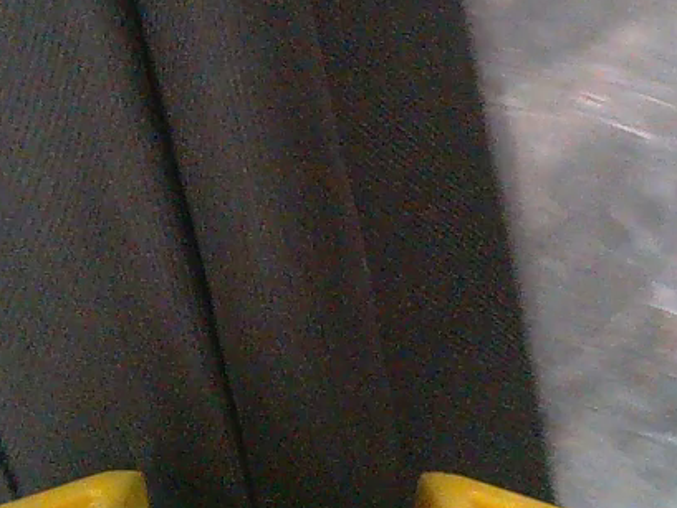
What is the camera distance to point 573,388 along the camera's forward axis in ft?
0.50

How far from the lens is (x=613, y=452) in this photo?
0.494 feet

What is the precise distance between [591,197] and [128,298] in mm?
102

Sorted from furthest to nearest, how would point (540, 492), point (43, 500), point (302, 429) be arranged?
point (540, 492) → point (302, 429) → point (43, 500)

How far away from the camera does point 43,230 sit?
0.10 metres

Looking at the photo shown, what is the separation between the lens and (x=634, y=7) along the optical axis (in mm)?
140

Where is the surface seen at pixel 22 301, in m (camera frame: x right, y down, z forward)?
(-0.051, 0.008, 0.100)

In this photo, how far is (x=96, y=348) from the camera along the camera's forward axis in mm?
102

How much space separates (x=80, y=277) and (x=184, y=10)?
44 mm

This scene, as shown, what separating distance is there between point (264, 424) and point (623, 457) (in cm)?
9.3

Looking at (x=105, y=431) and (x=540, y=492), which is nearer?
(x=105, y=431)

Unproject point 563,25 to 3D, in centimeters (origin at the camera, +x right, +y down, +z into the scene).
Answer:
(4.9, -5.0, 14.5)

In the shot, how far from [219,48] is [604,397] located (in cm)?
11.6

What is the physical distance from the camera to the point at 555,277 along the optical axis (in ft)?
0.49

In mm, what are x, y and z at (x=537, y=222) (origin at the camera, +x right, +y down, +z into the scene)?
(45, -7, 151)

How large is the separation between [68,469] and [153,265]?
40 millimetres

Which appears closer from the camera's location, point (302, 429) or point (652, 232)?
point (302, 429)

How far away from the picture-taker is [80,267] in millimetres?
99

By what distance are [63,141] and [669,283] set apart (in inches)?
4.87

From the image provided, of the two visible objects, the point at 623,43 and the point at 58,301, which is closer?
the point at 58,301

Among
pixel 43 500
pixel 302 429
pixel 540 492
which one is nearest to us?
pixel 43 500

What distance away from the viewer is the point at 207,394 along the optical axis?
10.0 centimetres

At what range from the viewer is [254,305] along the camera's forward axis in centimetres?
9.4
